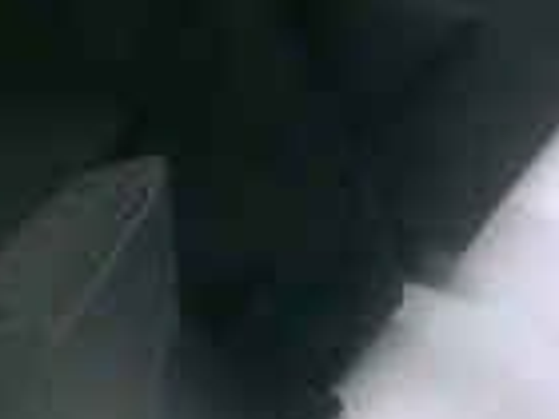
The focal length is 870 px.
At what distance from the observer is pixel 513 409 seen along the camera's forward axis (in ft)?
0.468

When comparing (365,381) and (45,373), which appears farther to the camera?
(365,381)

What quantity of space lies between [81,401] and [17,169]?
7.1cm

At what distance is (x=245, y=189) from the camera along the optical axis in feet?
0.402

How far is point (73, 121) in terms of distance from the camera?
5.07 inches

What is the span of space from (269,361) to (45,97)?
5.4cm

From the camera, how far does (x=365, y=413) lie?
145mm

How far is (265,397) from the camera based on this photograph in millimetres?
142

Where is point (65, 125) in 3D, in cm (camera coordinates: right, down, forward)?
(-3.0, -1.2, 13.0)

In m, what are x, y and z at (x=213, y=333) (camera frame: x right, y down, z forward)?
(-0.010, 0.019, 0.140)

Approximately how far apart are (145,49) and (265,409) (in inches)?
2.36

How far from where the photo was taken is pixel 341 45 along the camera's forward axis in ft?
0.400

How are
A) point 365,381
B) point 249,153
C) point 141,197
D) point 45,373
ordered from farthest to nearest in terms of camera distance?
point 365,381 > point 249,153 > point 141,197 > point 45,373

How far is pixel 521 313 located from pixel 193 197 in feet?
0.211

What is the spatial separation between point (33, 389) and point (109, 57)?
0.068 metres

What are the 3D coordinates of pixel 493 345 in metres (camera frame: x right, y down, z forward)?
(0.037, 0.024, 0.149)

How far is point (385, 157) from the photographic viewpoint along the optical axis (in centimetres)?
13.9

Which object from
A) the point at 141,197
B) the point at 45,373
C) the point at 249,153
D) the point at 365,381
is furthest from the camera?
the point at 365,381

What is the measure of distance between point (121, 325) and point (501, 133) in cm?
10.9

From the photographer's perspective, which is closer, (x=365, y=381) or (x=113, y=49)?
(x=113, y=49)

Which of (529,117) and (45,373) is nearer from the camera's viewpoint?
(45,373)

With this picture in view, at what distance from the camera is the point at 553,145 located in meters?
0.170

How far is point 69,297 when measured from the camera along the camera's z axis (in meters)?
0.070
